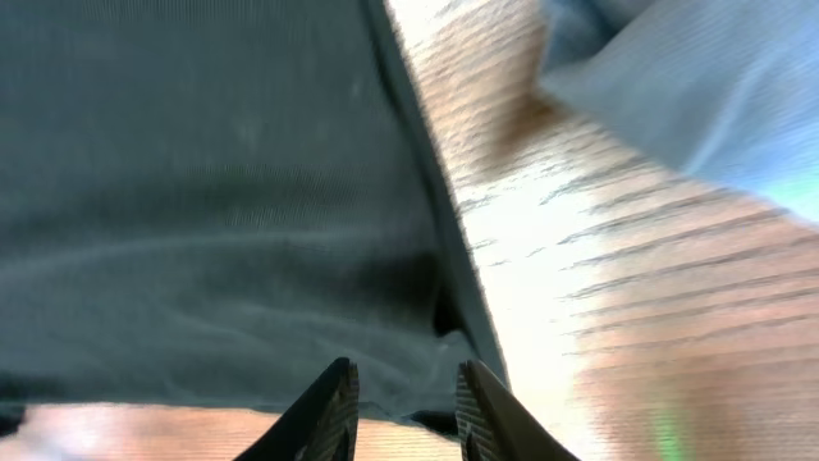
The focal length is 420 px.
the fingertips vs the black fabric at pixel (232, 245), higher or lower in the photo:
lower
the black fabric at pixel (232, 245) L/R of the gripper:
left
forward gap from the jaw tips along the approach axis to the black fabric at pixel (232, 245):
6.6 centimetres
